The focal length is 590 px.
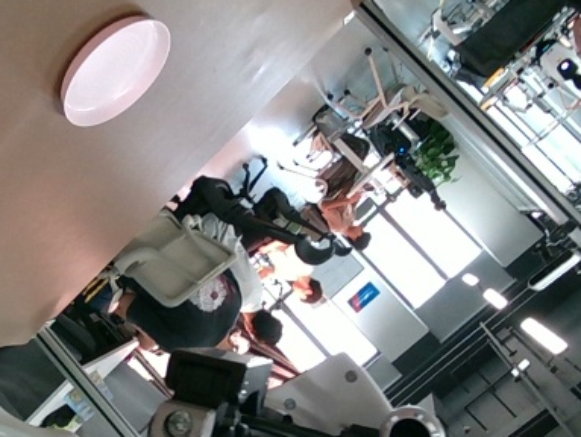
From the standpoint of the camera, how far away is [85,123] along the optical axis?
2.781 ft

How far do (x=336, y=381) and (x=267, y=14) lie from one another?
0.90 metres

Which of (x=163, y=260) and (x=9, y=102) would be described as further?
(x=163, y=260)

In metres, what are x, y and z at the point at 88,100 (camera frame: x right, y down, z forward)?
(-0.282, -0.164, 0.815)

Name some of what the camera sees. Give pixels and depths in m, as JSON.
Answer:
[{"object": "pink plate", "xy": [117, 67], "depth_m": 0.817}]

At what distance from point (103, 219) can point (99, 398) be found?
1.842ft

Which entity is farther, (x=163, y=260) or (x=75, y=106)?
(x=163, y=260)

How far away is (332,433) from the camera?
29.4 centimetres

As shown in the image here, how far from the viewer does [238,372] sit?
19.3 cm

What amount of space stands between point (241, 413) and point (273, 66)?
1.17 m

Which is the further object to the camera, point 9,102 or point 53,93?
point 53,93

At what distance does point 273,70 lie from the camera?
1351 mm

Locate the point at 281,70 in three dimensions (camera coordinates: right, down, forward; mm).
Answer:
(-24, -337, 1395)

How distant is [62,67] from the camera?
0.73m

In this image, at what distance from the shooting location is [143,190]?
51.18 inches

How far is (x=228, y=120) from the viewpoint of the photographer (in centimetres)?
137.3

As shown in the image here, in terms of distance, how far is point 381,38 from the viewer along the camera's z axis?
1.40 meters

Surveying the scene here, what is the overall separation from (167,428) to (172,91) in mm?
927
